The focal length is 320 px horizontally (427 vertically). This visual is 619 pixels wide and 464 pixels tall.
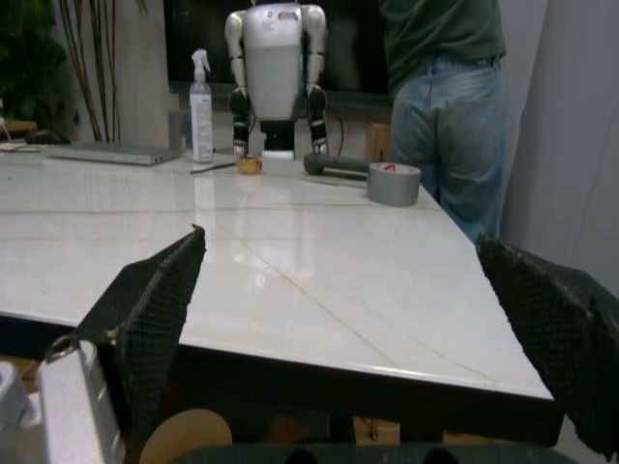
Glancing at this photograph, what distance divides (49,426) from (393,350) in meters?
0.234

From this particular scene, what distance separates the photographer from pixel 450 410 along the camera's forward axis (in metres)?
0.242

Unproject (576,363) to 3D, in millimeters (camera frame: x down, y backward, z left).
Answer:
(25, -79, -68)

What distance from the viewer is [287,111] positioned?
106.7cm

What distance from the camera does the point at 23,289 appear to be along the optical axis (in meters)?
0.299

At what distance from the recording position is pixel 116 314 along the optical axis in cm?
7.7

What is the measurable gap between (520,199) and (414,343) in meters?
1.138

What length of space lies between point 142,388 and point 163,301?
0.060 feet

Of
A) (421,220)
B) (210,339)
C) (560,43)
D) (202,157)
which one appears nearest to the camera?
(210,339)

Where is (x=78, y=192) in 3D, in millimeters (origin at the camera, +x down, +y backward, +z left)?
(-54, -571, 425)

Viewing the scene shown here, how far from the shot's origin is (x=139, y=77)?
8.723ft

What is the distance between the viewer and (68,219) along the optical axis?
45.8 cm

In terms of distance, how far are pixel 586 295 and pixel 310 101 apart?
1075 mm

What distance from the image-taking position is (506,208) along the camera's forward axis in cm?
123.4

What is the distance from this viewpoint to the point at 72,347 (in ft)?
0.224

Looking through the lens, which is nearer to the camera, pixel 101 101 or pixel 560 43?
pixel 560 43

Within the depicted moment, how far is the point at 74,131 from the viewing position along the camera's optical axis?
9.166 feet

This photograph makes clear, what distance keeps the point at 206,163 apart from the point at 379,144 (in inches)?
65.06

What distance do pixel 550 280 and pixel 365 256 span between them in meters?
0.320

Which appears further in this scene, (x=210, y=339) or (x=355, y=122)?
(x=355, y=122)

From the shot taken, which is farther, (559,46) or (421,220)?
(559,46)

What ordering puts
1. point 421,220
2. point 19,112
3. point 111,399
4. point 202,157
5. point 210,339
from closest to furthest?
point 111,399 < point 210,339 < point 421,220 < point 202,157 < point 19,112

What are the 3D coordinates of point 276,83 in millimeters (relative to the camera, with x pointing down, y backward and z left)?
(-371, -1044, 108)
